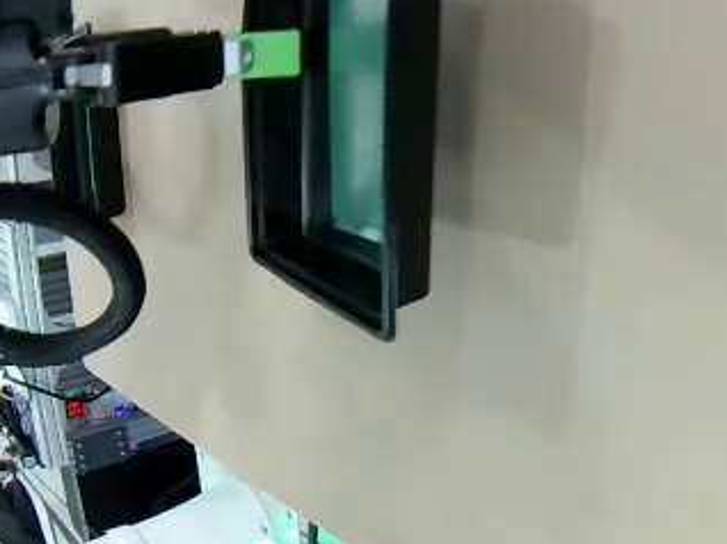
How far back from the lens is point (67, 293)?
1905 mm

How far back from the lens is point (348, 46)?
378 mm

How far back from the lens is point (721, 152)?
280 mm

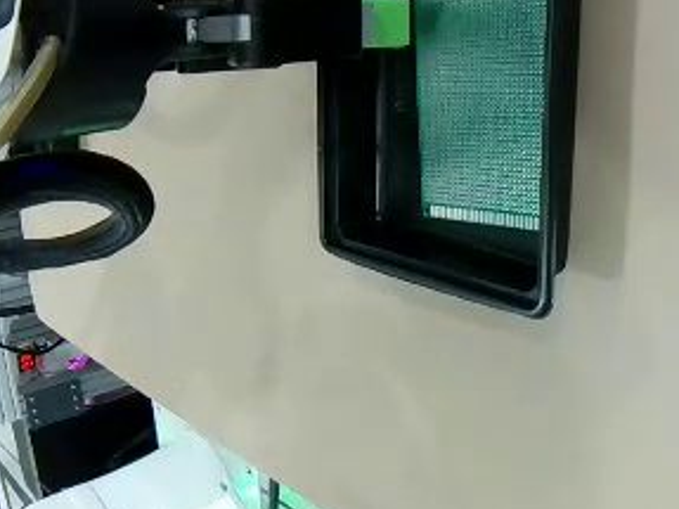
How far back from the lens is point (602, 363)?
335 mm

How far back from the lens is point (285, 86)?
474 mm

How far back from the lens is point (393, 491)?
468 mm

